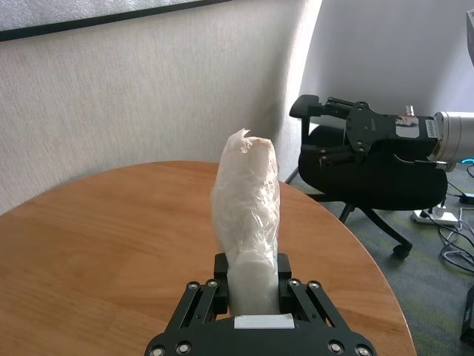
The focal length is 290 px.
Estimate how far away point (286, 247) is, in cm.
39.8
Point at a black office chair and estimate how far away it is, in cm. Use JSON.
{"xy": [385, 186], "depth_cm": 99.9}
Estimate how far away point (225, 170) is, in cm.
17.9
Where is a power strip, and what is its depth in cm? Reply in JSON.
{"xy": [438, 217], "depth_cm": 145.0}
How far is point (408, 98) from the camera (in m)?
1.121
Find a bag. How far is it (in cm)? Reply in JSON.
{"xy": [248, 201], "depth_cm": 16.8}
